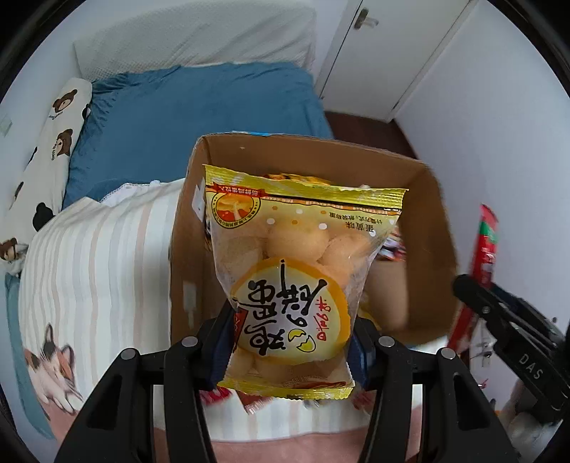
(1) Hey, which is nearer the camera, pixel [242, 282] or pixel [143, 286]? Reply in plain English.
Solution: Pixel [242, 282] and pixel [143, 286] differ in depth, and the closer of them is pixel [242, 282].
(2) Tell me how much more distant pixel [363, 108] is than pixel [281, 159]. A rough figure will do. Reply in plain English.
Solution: The front-to-back separation from pixel [281, 159] back to pixel [363, 108] is 1386 millimeters.
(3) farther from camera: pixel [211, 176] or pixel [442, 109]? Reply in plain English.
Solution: Seen from the camera, of pixel [211, 176] and pixel [442, 109] the further one is pixel [442, 109].
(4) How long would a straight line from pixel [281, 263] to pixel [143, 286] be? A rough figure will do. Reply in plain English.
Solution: As the crow flies, pixel [281, 263] to pixel [143, 286] is 266 millimeters.
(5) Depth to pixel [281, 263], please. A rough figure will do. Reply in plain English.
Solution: From where the picture was taken, pixel [281, 263] is about 87 millimeters away.
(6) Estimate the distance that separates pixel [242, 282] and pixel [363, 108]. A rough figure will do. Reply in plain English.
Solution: The estimated distance from pixel [363, 108] to pixel [242, 282] is 2140 millimeters.
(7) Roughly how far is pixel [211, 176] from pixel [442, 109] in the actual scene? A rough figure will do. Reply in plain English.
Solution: Measured point to point, pixel [211, 176] and pixel [442, 109] are 1994 millimeters apart.
